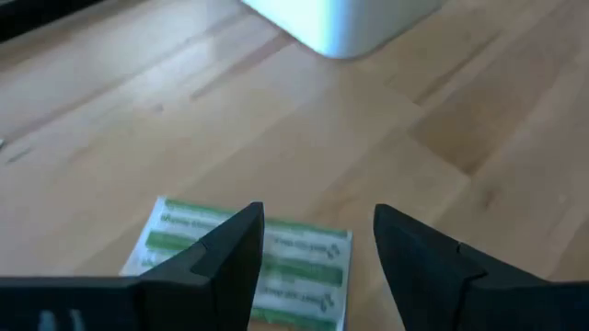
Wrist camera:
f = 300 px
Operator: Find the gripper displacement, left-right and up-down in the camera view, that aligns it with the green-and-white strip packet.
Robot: Shift it 8 millimetres to the left and 28 millimetres down.
